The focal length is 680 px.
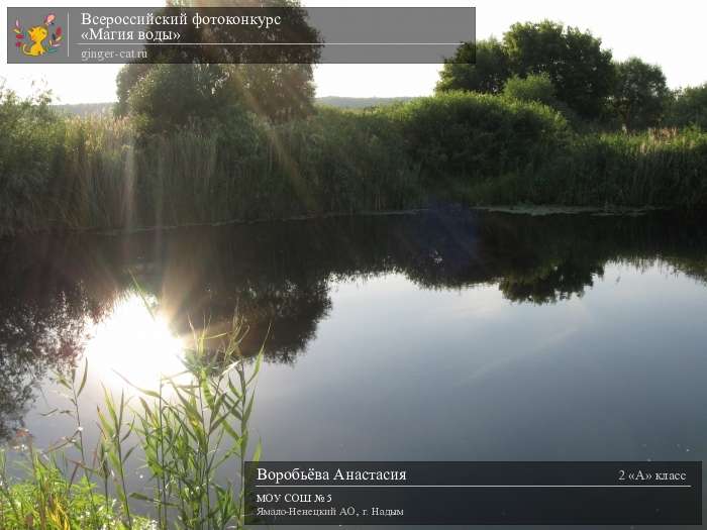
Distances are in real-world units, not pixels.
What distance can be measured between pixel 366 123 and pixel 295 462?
14.6m

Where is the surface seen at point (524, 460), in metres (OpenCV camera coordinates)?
(1.05, 1.20, 4.18)

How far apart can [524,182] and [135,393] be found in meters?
12.6

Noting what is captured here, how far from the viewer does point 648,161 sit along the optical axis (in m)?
14.8

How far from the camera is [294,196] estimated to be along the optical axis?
47.9 ft

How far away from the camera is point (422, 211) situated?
15508 mm

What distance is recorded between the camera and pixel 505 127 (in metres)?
18.5

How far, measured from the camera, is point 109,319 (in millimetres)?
7555

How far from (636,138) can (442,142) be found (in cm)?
503

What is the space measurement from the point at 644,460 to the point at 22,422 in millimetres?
4233

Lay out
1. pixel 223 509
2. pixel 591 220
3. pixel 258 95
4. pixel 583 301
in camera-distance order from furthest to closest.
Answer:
pixel 258 95 > pixel 591 220 > pixel 583 301 > pixel 223 509

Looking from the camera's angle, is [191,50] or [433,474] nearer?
[433,474]

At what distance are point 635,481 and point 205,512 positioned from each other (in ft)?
8.08

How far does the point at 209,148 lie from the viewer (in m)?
13.8

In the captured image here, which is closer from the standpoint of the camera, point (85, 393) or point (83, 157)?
point (85, 393)

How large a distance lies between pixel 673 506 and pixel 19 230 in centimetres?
1161

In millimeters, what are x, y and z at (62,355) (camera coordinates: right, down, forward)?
(-2745, 856, 6445)

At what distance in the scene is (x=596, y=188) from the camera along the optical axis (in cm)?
1520

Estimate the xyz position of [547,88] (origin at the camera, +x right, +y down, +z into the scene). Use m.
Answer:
(7.82, -7.11, 27.52)

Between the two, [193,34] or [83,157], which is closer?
[83,157]

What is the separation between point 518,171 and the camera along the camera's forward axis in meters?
16.8

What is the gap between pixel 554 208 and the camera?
15141 mm

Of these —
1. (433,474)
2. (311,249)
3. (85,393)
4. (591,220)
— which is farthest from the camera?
(591,220)
